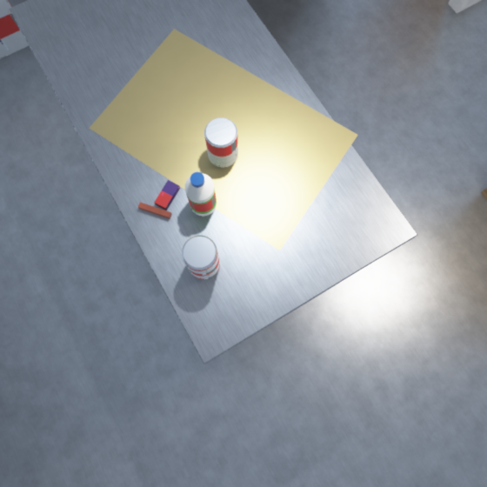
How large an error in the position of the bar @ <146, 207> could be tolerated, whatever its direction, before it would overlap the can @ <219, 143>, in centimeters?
15.9 centimetres.
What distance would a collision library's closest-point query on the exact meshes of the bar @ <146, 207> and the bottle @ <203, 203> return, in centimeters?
4.7 centimetres.
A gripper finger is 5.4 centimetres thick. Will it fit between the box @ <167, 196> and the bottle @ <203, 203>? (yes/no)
No.
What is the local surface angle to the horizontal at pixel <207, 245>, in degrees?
1 deg.
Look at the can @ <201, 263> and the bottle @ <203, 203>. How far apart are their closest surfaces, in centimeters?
7.9 centimetres.
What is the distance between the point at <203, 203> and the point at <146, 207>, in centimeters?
15.3 centimetres.
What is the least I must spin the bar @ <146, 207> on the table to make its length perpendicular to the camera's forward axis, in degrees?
19 deg.
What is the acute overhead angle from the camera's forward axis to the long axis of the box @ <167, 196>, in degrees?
29 deg.
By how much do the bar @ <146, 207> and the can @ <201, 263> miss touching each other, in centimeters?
9.9 centimetres.
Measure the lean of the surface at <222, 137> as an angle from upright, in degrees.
90 deg.
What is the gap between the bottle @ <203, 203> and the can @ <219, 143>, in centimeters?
6.7 centimetres.
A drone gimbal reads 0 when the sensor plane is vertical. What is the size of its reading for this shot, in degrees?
74 deg.
